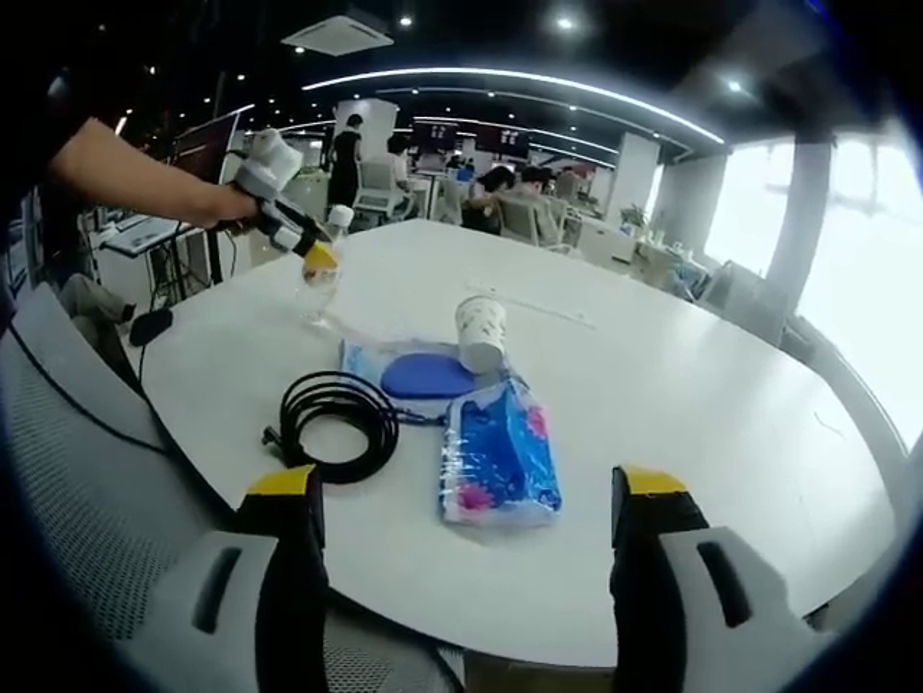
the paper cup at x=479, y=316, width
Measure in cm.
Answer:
That'd be about 5.4 centimeters.
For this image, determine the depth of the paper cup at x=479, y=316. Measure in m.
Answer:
Close to 0.374 meters.
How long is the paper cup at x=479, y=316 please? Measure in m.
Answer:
0.099 meters end to end.
